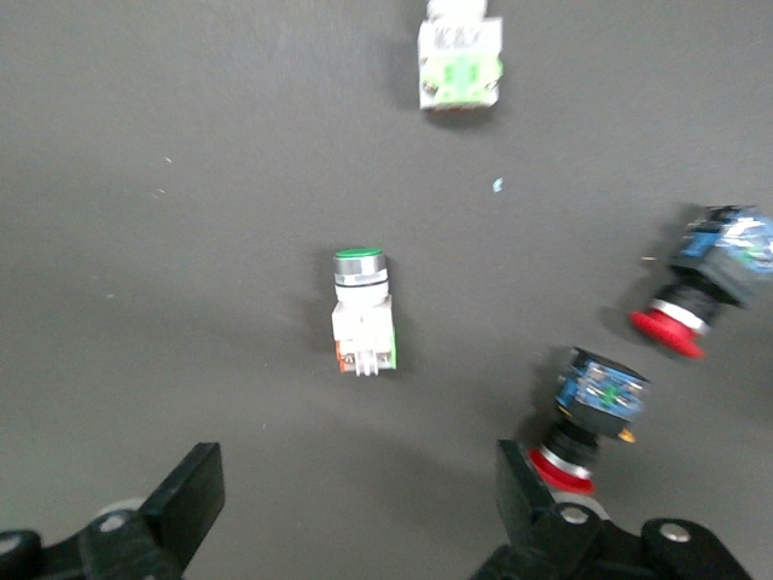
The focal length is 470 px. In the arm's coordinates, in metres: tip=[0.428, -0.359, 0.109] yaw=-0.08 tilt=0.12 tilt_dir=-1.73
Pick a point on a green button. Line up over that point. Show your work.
Green button: pixel (364, 312)
Where the gripper would land: (374, 360)
Error right in the picture ≈ -0.003 m
Error up in the picture ≈ 0.038 m
Picture right, in the arm's axes = (cos(yaw), sin(yaw)) = (cos(-0.08), sin(-0.08)) = (0.997, -0.080)
Picture up, in the arm's axes = (-sin(yaw), cos(yaw)) = (0.080, 0.997)
Move = error right · picture right + error up · picture up = -0.003 · (0.997, -0.080) + 0.038 · (0.080, 0.997) = (0.000, 0.038) m
Goal = tip + move = (0.428, -0.359) + (0.000, 0.038) = (0.428, -0.321) m
Distance to move = √(0.000² + 0.038²) = 0.038 m
Lined up before moving (within 0.02 m)? 0.038 ≥ 0.02, so no
